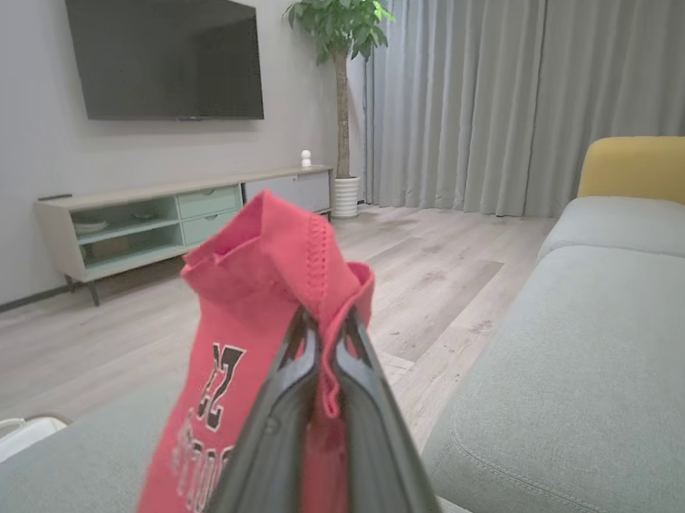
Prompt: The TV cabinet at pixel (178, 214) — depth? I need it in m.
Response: 2.04 metres

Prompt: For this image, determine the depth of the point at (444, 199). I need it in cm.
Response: 371 centimetres

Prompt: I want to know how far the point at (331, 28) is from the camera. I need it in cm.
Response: 300 centimetres

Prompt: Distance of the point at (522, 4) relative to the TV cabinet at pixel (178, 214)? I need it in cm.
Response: 300 centimetres

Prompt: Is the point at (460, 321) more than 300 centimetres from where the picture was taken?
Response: no

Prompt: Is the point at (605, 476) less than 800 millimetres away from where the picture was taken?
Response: yes

